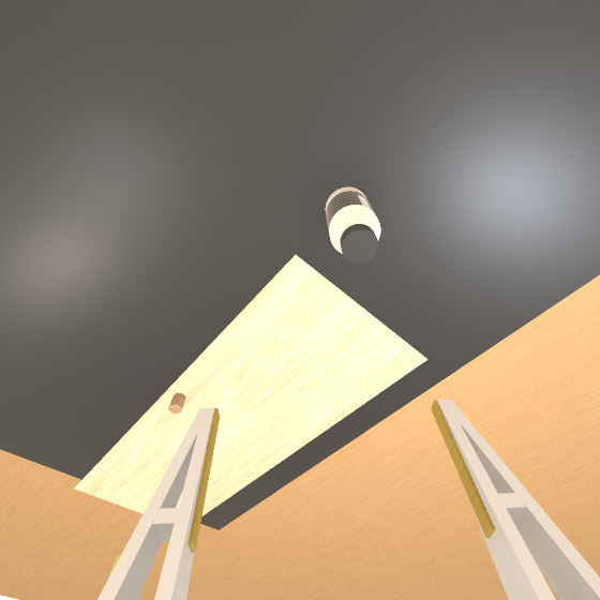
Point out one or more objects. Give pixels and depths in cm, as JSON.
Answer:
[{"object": "cylinder", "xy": [177, 403], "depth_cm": 49.8}, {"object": "bottle", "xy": [353, 225], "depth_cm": 28.2}]

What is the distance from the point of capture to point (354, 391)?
0.51 metres

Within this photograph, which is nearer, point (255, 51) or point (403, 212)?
point (255, 51)

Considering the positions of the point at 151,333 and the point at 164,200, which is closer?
the point at 164,200

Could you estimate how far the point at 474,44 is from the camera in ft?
0.94

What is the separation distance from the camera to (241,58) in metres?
0.29

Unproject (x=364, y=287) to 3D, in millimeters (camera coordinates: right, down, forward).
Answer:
(78, -15, 415)

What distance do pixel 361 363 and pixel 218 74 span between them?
37.3 cm

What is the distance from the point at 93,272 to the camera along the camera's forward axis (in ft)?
1.33

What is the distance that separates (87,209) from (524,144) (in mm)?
444

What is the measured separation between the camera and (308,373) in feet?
1.61

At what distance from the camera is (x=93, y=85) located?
30.4 centimetres

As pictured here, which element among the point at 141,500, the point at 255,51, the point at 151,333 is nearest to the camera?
the point at 255,51

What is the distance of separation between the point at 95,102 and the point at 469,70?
33.2cm

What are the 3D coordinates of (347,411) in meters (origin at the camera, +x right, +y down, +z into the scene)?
(0.074, 0.174, 0.535)

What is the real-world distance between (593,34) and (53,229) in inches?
21.23

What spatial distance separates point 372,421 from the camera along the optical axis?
0.55 meters

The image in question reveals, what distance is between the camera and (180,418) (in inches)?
21.47
